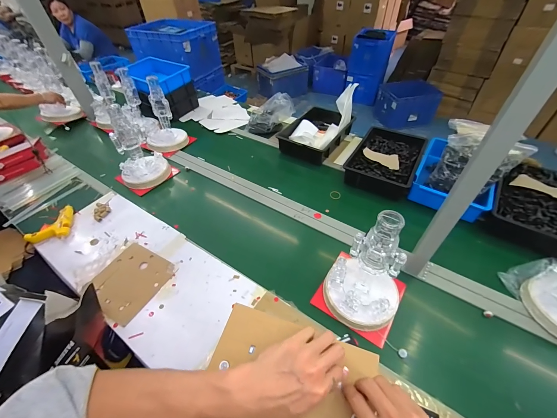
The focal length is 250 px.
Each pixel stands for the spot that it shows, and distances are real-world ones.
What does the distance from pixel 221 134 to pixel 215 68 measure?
1.289m

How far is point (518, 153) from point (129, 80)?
5.904ft

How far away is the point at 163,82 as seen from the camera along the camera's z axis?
4.866 feet

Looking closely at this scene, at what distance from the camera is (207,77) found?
2.344 metres

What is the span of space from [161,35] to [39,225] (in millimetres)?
1776

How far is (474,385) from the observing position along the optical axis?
3.785 ft

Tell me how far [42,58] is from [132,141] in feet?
3.631

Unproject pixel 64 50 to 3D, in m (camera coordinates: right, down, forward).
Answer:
(-1.199, -0.888, 1.406)

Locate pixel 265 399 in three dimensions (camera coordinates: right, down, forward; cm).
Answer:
(-1.5, 20.9, 27.5)

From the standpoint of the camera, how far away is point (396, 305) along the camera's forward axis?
0.703 meters

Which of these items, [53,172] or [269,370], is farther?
[53,172]

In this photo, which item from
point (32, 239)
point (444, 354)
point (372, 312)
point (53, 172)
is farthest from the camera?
point (444, 354)

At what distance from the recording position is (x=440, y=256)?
88.5cm

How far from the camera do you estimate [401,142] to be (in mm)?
1270

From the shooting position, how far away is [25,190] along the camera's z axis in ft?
4.034

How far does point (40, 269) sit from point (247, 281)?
3.261 feet

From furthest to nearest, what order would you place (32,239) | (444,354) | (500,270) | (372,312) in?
(444,354) > (32,239) > (500,270) > (372,312)

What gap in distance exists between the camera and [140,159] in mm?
1166

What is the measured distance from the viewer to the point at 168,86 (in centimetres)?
150.8

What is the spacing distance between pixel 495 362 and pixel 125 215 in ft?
5.572

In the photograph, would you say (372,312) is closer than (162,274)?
Yes

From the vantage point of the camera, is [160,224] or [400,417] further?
[160,224]

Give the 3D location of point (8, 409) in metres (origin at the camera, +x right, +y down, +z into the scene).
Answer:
(-0.248, 0.184, 0.231)
